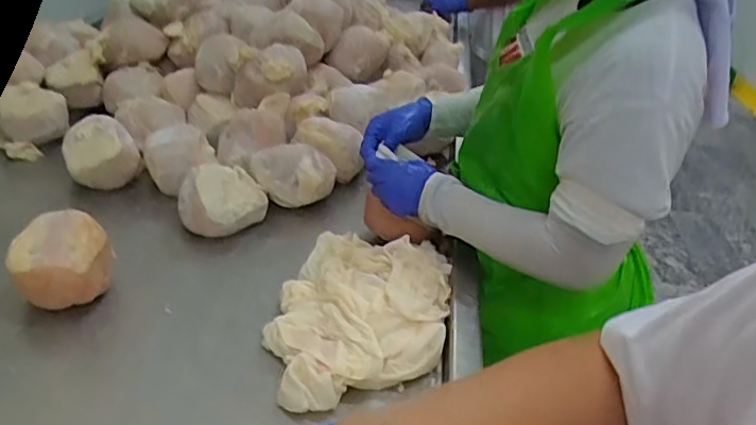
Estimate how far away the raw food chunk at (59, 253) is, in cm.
81.3
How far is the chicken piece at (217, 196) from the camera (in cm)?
98.2
